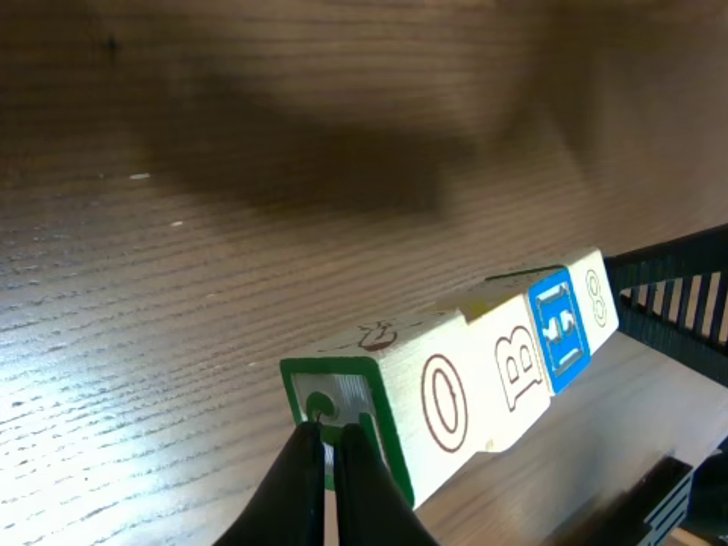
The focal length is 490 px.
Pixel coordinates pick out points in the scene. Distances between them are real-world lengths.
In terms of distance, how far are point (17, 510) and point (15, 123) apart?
11.0 centimetres

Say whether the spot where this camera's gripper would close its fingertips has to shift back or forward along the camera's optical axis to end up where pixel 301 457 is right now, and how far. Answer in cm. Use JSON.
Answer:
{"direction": "back", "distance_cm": 1.9}

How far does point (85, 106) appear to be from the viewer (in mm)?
129

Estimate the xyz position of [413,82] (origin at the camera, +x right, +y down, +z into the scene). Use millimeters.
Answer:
(20, -78, 202)

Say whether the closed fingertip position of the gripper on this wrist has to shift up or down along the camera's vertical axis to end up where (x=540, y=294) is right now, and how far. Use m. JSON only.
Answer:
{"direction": "up", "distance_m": 0.028}

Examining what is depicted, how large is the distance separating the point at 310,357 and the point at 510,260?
191 mm

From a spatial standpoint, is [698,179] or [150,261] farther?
[698,179]

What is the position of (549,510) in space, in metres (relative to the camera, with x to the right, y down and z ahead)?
(0.135, 0.173, 0.366)

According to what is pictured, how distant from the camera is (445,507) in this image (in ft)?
0.92

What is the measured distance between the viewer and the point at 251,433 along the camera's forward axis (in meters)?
0.18

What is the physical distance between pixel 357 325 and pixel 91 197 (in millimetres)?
114

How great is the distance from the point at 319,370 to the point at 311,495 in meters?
0.04

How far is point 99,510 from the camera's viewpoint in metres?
0.15

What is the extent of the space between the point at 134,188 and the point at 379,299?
0.363ft

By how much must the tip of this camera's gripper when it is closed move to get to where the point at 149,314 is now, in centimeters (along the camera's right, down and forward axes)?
(-6.0, -2.1, 5.6)

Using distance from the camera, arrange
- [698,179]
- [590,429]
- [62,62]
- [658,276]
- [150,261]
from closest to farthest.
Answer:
[62,62] → [150,261] → [658,276] → [590,429] → [698,179]

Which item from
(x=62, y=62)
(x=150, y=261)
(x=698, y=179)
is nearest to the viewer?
(x=62, y=62)

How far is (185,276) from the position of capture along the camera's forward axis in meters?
0.16

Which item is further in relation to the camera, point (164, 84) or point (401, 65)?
point (401, 65)

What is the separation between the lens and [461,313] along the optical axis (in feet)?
0.36

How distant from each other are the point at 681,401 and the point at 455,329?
0.51 metres

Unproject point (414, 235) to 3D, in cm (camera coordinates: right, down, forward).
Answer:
(2.2, -1.6, 22.0)

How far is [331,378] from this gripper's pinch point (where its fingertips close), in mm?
14

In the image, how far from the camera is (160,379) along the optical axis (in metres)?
0.16

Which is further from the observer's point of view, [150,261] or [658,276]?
[658,276]

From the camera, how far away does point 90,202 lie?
5.28 inches

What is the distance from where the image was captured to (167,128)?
5.68 inches
